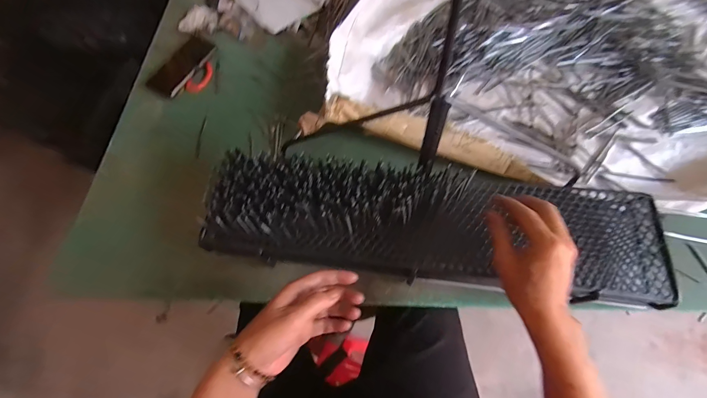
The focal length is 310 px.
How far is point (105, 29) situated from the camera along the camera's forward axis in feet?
3.384

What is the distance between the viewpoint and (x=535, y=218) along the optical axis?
1.025 feet

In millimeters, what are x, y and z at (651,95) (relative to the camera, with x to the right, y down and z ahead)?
(550, -190, 573)

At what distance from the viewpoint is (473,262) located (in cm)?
40.0

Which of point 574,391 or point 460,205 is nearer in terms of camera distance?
point 574,391

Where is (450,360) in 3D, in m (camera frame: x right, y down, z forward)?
(0.144, 0.238, 0.458)

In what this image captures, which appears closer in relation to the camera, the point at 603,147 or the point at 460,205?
the point at 460,205

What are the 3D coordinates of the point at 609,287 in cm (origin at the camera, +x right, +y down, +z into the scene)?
(31.3, 10.8, 37.9)

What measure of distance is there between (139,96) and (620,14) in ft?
3.315

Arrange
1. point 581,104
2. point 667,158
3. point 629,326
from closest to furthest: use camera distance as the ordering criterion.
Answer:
point 667,158
point 581,104
point 629,326

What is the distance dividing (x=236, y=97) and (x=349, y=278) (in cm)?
50.6

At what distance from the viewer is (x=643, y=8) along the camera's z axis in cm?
64.6

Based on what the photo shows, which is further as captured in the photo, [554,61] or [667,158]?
[554,61]

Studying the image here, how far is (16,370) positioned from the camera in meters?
1.187

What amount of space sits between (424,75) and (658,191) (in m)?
0.436

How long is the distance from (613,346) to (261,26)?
1.366 metres

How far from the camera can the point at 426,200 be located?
1.350 ft

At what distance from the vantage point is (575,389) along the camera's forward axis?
0.906ft

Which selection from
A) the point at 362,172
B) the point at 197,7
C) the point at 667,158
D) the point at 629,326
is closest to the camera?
the point at 362,172

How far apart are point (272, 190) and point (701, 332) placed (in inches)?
53.52

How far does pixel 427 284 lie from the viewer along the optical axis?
17.78 inches

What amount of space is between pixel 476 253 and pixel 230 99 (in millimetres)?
585

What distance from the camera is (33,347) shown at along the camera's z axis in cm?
117.4
